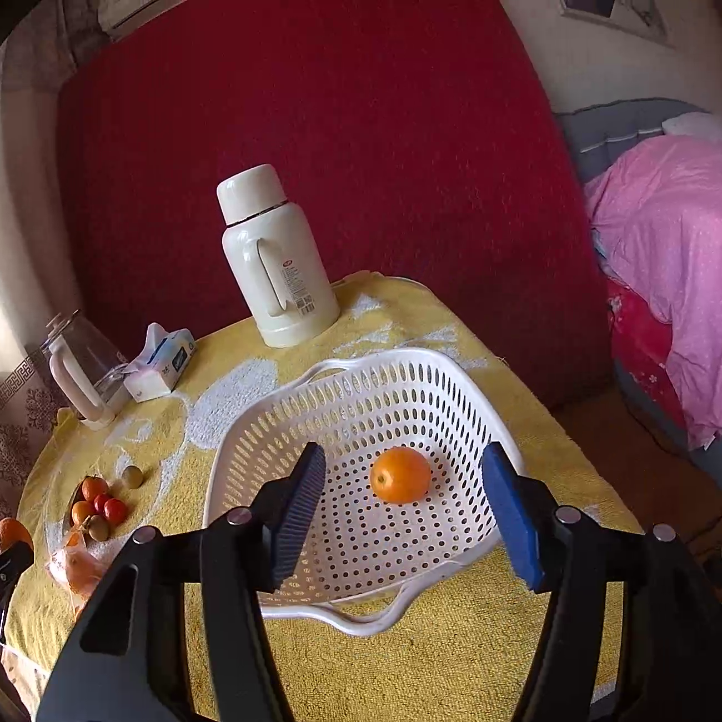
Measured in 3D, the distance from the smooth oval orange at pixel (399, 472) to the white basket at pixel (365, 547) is 5 cm.
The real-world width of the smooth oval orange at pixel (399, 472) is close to 4 cm.
